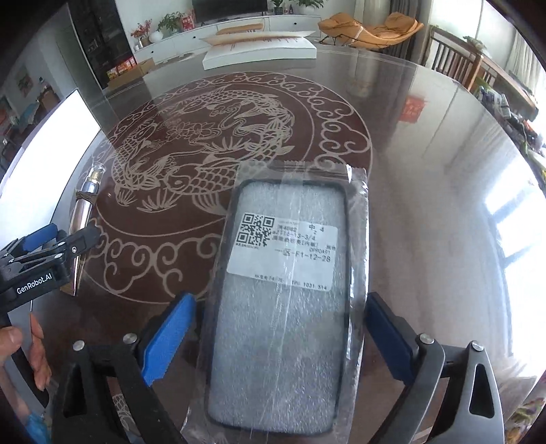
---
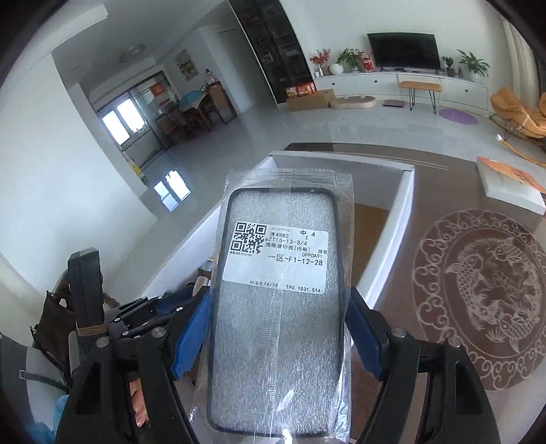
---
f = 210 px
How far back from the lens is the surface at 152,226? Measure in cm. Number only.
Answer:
201.8
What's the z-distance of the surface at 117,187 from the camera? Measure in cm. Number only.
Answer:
155.7
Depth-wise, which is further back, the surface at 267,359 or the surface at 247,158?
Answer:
surface at 247,158
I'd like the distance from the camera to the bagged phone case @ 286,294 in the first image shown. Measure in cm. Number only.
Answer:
10.4
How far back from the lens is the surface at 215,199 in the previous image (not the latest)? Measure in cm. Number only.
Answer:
15.2
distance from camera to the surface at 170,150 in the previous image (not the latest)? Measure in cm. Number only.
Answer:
18.2
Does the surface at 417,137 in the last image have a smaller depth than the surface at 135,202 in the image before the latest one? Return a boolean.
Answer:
False
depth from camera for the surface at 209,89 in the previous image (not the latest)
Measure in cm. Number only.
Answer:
23.8
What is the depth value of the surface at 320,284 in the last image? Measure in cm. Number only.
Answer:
10.5
